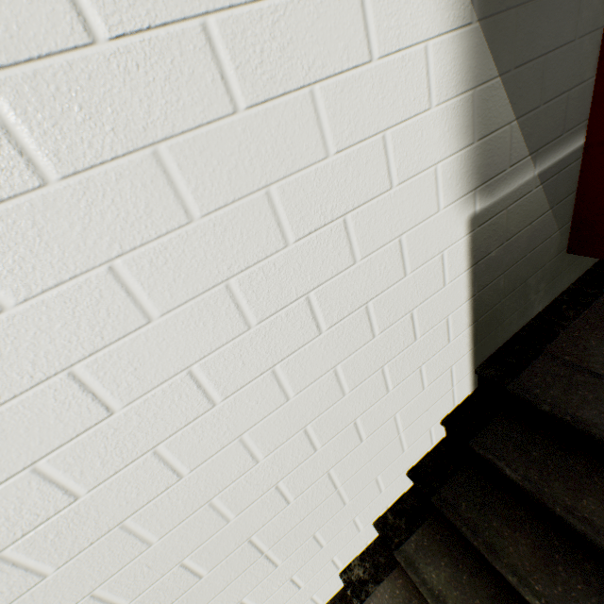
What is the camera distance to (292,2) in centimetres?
65

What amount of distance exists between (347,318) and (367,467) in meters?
0.87

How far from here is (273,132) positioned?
28.5 inches

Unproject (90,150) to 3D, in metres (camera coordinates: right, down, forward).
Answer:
(-0.40, -0.29, 0.57)

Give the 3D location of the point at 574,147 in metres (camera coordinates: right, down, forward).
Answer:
(1.28, -0.72, 1.42)

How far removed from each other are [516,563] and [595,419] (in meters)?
0.70

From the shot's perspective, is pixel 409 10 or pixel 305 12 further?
pixel 409 10

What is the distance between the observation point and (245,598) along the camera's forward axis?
1336 mm

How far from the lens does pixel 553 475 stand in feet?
4.39

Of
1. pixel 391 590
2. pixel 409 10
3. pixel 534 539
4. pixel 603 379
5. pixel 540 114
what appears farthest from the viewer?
pixel 391 590

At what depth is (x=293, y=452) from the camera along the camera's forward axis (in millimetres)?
1161

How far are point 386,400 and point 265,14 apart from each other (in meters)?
1.35

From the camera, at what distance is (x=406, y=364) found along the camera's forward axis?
134 centimetres

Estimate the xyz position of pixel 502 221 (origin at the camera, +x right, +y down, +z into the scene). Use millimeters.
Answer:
(883, -355, 1329)

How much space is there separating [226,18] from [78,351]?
766mm

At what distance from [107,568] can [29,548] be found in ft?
0.81

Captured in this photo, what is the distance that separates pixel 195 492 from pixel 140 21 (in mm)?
1211

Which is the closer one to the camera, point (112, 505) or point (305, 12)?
point (305, 12)

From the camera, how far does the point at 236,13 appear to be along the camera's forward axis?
2.00 feet

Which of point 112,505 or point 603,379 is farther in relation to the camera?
point 603,379

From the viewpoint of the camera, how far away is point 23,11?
0.48 meters

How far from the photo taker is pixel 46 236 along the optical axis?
58 cm

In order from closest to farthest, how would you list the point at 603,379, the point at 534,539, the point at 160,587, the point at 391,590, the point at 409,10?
the point at 409,10
the point at 160,587
the point at 534,539
the point at 603,379
the point at 391,590
